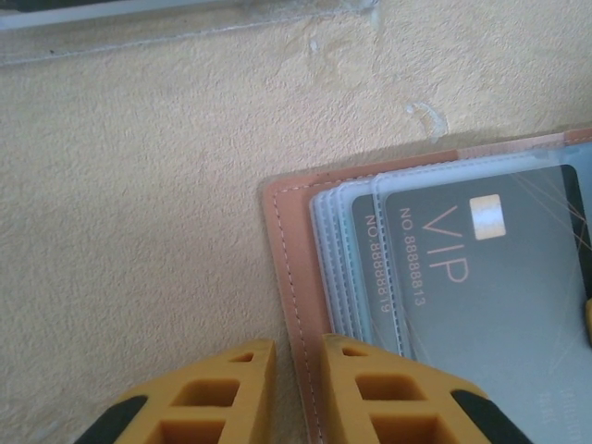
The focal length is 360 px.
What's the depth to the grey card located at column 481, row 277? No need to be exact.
4 inches.
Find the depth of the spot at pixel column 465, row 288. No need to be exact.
4 inches.
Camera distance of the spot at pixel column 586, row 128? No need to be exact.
5 inches.
